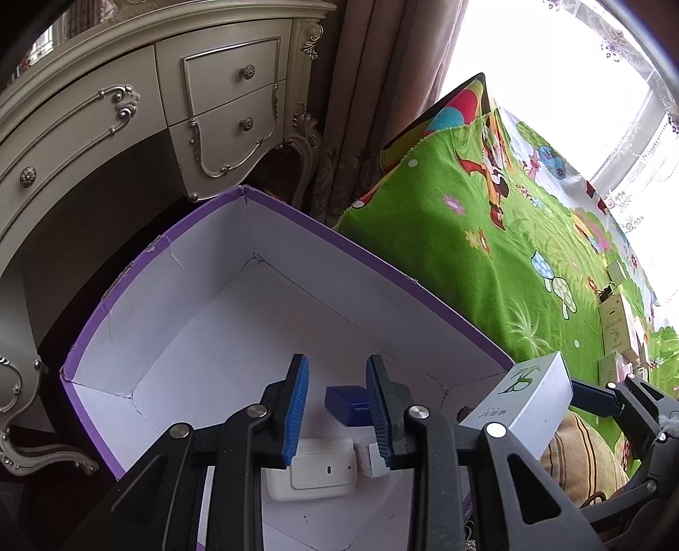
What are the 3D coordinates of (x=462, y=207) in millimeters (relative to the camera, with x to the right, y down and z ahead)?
(118, -79, 213)

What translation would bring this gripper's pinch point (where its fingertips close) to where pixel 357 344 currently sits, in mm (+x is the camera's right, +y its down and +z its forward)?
(24, 21, 150)

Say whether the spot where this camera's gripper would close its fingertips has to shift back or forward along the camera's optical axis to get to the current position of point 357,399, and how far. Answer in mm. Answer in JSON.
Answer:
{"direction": "forward", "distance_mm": 62}

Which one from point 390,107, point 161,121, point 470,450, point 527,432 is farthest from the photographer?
point 390,107

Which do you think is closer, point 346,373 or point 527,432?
point 527,432

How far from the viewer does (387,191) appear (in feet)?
0.730

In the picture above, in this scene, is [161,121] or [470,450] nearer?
[470,450]

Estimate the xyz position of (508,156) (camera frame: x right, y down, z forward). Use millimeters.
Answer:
(331, -261, 368)

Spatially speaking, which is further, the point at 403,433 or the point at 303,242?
the point at 303,242

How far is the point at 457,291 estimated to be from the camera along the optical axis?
0.199 m

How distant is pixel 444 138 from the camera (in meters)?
0.224

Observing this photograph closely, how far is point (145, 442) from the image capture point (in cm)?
17.7

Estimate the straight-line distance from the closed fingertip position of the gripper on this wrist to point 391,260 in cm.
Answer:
11.7

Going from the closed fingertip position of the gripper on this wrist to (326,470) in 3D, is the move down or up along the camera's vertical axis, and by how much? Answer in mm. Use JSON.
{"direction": "down", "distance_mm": 126}

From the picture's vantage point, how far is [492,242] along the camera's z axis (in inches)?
9.49

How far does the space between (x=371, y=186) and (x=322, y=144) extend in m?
0.191

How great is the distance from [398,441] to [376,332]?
0.675 ft

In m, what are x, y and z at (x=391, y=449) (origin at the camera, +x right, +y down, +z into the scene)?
(0.017, 0.047, 0.067)

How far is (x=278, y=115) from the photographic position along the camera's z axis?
0.470 m

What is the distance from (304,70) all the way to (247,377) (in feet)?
1.904

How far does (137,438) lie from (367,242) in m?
0.296

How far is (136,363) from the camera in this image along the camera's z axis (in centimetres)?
20.5

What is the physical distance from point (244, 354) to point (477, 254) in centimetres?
24.5

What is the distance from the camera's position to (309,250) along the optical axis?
0.234 metres

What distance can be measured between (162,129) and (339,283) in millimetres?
354

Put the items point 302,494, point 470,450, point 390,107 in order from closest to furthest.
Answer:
point 470,450
point 302,494
point 390,107

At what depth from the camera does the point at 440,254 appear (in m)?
0.202
